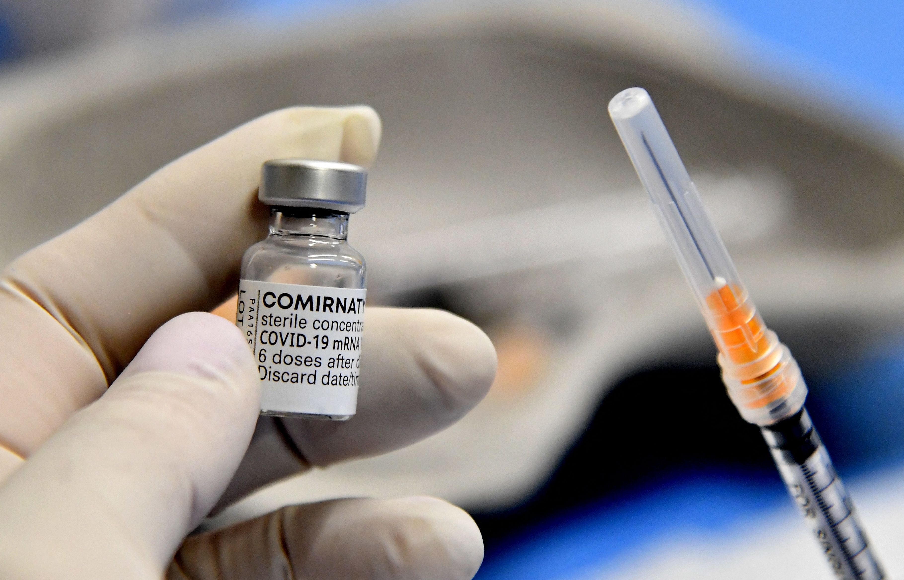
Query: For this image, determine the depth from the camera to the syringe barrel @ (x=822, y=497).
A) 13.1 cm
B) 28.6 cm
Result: A
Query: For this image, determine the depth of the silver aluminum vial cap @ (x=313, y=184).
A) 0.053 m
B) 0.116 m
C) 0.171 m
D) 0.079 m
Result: B
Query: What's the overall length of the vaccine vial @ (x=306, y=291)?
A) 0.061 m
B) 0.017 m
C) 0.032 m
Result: C
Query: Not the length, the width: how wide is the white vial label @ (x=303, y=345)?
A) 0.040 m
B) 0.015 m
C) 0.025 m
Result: B
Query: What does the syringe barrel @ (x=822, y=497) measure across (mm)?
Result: 7 mm
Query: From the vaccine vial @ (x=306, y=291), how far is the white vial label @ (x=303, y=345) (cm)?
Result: 0.7 cm
